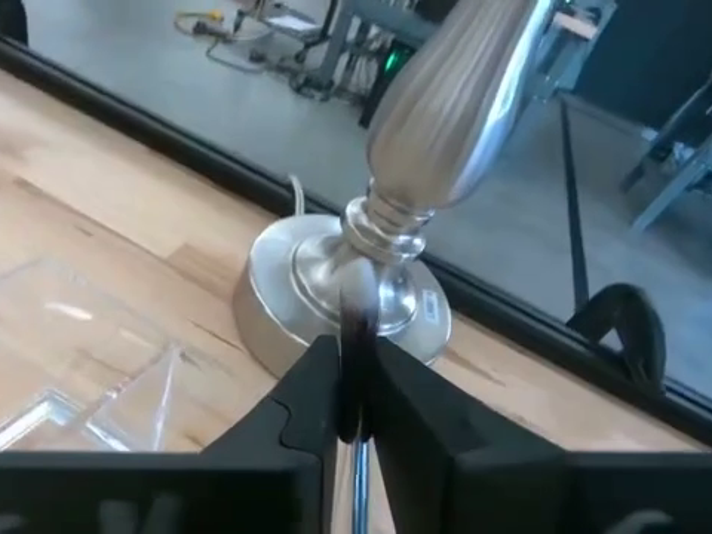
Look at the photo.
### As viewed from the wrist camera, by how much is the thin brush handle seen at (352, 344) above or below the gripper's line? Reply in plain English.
To line the gripper up with the thin brush handle seen at (352, 344) in its own frame, it must move 7 mm up.

